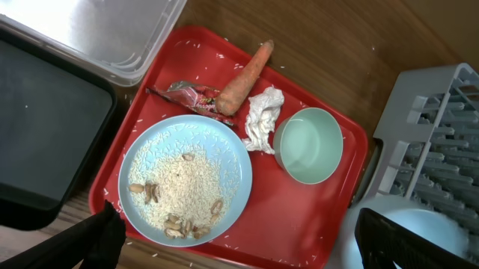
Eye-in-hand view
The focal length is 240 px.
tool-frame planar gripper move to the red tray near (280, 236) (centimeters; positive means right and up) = [6.9, -26.6]
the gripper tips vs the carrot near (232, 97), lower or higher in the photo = lower
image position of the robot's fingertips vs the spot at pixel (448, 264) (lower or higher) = higher
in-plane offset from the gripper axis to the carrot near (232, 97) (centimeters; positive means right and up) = [-1.1, -2.9]
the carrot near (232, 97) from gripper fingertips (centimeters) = 25.7
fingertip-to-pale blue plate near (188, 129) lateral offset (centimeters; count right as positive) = -7.2
